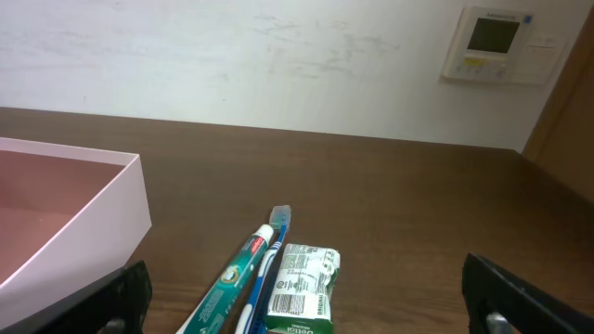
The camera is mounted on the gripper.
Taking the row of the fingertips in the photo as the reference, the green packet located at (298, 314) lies below it.
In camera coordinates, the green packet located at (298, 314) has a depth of 232 mm.
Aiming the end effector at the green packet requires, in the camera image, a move down.
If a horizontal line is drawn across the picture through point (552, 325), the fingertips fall above it.
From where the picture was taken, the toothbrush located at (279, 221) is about 354 mm away.
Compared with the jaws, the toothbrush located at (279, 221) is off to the left.
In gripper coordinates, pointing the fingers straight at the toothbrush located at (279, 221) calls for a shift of 19 mm to the left and 135 mm down.
